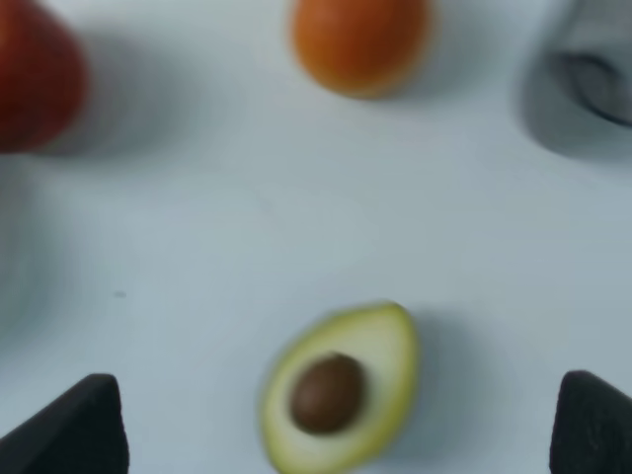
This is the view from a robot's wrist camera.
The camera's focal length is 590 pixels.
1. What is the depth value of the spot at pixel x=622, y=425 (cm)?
Around 9.3 cm
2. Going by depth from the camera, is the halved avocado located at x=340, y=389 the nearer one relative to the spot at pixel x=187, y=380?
Yes
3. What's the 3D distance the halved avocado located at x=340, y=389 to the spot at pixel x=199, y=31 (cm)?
Around 19.6 cm
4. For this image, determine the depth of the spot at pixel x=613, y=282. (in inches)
Around 11.2 in
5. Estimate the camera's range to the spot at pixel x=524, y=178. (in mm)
Around 291 mm
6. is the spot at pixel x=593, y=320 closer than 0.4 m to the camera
Yes
